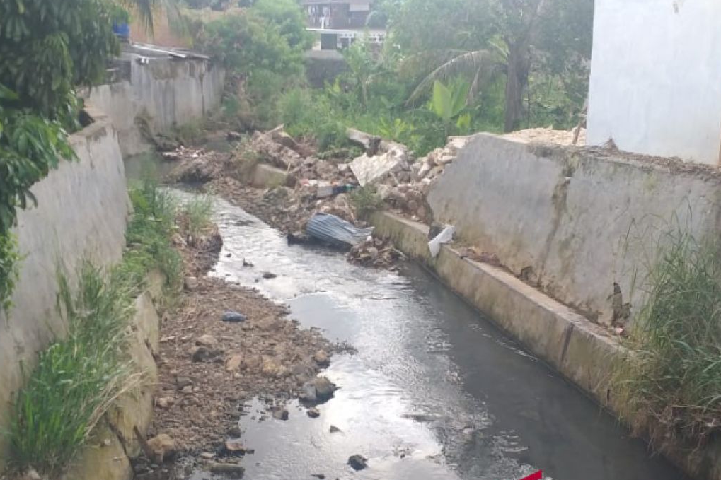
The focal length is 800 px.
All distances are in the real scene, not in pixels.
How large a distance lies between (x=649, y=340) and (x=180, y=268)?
18.0ft

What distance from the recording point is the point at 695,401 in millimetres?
5021

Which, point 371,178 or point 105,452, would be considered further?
point 371,178

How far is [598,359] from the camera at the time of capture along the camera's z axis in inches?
260

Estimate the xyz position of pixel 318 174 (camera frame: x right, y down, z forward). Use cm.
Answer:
(-82, -126, 1532)

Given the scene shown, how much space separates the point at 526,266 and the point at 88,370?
213 inches

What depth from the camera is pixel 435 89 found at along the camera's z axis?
14.9 metres

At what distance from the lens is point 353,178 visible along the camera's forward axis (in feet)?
47.6

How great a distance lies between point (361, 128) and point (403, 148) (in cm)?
379

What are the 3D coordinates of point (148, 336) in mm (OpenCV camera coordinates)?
(-1858, 851, 6975)

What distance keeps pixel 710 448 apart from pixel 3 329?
437 cm

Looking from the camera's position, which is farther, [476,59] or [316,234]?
[476,59]

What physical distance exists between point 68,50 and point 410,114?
1511 cm

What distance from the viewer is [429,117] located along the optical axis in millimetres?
16511

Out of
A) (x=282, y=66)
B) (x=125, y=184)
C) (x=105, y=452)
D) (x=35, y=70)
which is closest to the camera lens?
(x=35, y=70)

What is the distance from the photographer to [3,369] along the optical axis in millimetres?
4293

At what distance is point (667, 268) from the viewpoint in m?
5.65

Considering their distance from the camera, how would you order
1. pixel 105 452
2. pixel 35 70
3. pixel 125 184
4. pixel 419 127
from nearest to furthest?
pixel 35 70 → pixel 105 452 → pixel 125 184 → pixel 419 127

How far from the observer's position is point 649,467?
559 centimetres

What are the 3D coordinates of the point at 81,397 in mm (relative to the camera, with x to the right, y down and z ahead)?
(-1593, 899, 4521)

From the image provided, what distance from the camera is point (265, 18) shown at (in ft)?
95.0

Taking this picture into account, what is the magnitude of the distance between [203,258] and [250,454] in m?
5.62

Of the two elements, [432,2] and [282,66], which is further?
[282,66]
